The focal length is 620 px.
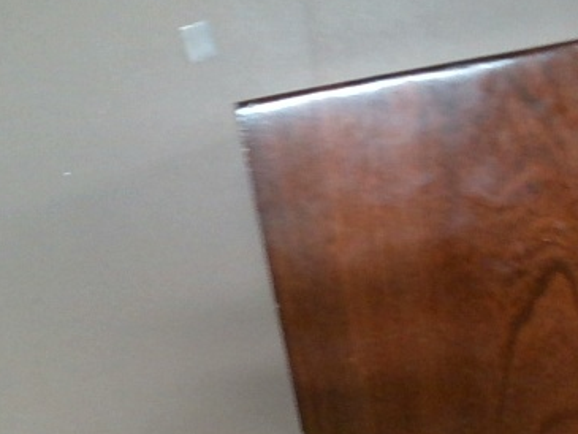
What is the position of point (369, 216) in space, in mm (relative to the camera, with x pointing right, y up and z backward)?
(44, 0, -334)

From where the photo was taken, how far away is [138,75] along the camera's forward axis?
1.806ft

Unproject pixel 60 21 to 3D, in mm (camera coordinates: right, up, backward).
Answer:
(-193, 165, -552)

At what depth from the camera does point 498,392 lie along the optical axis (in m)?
0.337

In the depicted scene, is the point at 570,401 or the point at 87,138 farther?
the point at 87,138

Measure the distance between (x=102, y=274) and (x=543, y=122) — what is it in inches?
16.20

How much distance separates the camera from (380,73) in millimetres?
528

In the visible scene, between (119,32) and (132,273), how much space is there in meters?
0.209

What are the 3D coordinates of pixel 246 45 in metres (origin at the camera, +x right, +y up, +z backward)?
(-0.035, 0.144, -0.538)

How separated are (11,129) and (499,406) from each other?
47.0 cm

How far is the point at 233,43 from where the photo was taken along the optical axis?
0.539 meters

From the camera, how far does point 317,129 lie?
332mm

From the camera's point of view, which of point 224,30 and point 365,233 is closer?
point 365,233

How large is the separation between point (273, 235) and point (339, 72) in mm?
238

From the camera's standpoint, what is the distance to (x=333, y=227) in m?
0.337

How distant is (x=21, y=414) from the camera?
599 millimetres

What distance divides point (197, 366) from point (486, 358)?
0.317 meters

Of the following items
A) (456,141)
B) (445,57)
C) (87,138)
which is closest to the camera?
(456,141)

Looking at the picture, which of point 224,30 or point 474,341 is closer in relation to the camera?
point 474,341

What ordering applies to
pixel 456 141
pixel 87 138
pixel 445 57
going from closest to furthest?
pixel 456 141
pixel 445 57
pixel 87 138

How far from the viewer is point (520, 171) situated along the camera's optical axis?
322 millimetres

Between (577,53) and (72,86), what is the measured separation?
0.416m

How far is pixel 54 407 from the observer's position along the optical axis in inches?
23.44
